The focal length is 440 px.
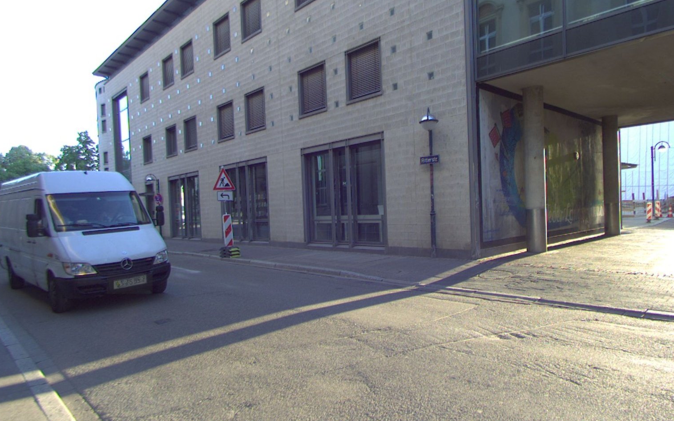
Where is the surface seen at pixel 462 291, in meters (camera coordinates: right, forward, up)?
(2.22, 7.85, -1.40)

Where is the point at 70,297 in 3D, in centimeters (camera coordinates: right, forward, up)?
(-434, 712, -136)

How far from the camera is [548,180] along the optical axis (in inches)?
536

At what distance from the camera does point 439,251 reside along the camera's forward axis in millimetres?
11462

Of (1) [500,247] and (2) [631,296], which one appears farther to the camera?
(1) [500,247]

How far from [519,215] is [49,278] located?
36.5 ft

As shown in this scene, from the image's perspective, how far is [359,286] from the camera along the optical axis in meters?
8.62

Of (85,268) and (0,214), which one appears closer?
(85,268)

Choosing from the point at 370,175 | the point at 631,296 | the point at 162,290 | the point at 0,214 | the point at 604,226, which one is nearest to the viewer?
the point at 631,296

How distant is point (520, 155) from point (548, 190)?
2040 millimetres

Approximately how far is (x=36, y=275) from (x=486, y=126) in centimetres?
1025

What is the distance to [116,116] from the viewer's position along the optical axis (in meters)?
31.3

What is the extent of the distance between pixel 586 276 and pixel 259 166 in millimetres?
15018

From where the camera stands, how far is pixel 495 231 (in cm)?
1130

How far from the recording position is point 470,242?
10.8m

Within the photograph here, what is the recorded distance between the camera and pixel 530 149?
11681 mm

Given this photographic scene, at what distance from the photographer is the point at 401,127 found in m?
12.2

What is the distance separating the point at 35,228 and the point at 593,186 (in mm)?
17081

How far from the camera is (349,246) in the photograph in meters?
14.0

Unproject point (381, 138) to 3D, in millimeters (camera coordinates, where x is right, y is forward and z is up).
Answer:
(1296, 12823, 1992)

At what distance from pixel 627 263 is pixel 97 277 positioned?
9967 mm

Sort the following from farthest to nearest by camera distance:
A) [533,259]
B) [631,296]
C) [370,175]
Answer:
[370,175] > [533,259] > [631,296]
